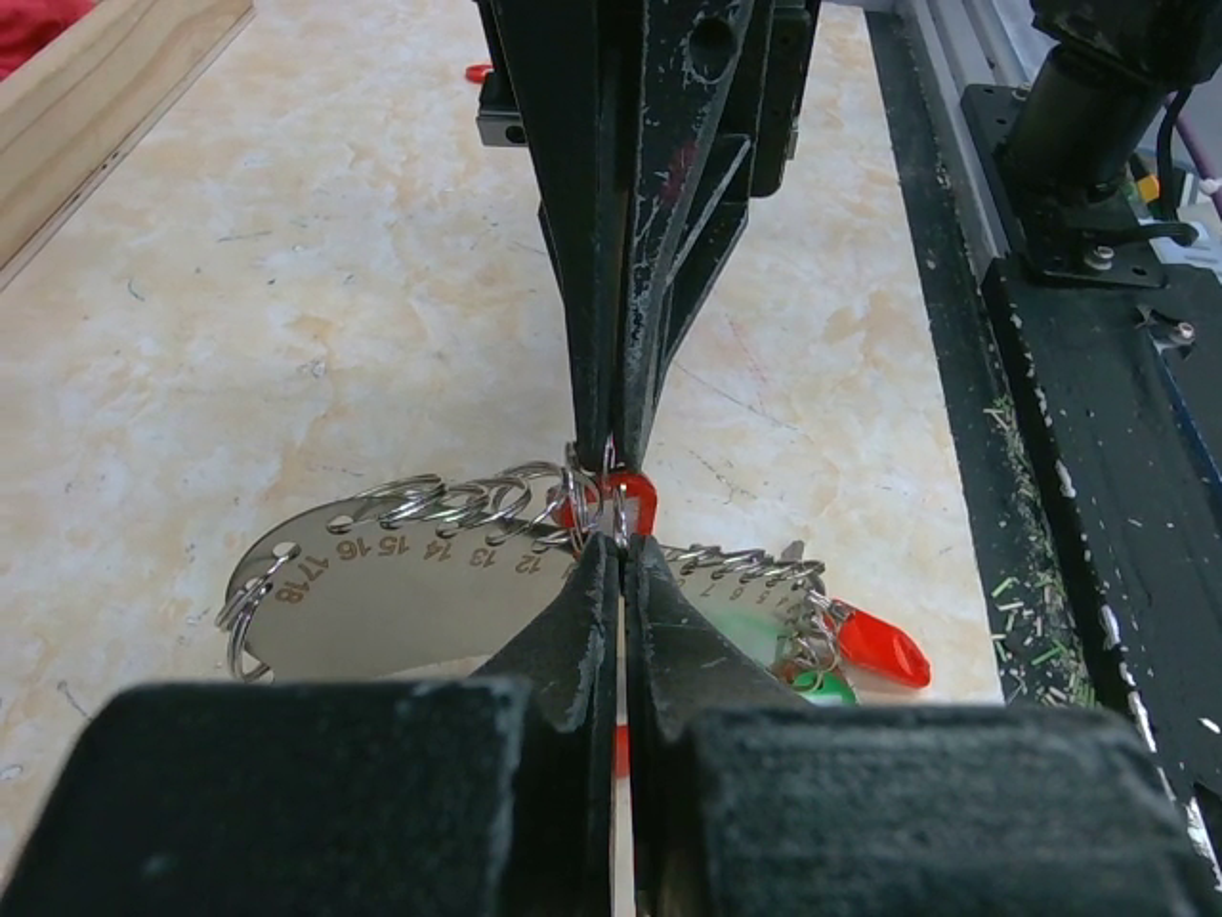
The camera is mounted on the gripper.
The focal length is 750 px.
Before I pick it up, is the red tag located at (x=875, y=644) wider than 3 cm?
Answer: nope
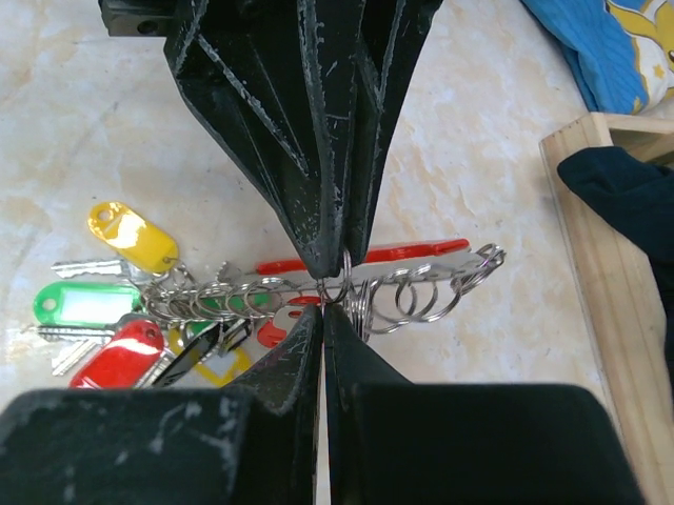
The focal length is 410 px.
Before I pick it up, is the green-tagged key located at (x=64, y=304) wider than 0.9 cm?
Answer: yep
